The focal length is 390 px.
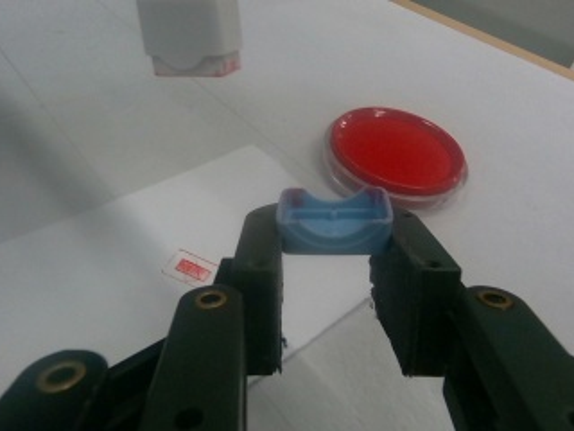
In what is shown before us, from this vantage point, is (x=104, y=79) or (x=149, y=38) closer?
(x=149, y=38)

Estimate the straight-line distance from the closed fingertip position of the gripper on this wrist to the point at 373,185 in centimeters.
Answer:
8.9

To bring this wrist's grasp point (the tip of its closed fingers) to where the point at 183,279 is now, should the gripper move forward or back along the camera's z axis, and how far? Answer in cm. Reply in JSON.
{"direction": "forward", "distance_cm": 4.2}

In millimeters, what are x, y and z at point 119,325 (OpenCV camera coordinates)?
(-59, 39, 138)

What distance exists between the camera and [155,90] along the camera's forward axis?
24.9 centimetres

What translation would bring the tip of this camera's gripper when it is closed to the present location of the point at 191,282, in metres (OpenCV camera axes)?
(-0.048, 0.020, 0.042)

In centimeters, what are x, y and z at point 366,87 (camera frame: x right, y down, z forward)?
(5.9, -9.5, 28.6)

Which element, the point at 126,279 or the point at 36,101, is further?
the point at 36,101

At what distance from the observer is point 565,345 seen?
15.4 cm

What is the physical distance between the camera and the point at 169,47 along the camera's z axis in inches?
4.14

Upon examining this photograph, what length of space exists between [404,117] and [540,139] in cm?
10.9

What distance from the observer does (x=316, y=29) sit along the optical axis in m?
0.353

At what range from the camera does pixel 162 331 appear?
0.139 m

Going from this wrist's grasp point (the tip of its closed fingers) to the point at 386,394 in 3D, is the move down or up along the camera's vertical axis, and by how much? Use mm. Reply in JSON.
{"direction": "down", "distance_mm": 55}

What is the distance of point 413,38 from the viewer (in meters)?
0.364

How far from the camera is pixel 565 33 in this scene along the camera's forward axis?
134.4cm

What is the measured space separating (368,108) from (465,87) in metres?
0.124

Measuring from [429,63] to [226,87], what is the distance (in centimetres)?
18.1

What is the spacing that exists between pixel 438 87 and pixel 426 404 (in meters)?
0.245

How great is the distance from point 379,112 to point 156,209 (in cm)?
14.1

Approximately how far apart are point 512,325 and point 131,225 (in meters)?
0.151

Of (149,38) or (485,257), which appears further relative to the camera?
(485,257)

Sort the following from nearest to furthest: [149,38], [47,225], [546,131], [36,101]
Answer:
[149,38] < [47,225] < [36,101] < [546,131]

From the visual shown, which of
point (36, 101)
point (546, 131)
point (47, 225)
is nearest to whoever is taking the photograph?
point (47, 225)

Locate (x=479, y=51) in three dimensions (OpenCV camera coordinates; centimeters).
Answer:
(18.1, -15.4, 36.1)

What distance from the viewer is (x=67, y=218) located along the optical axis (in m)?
0.170

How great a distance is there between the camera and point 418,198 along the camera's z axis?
0.189 meters
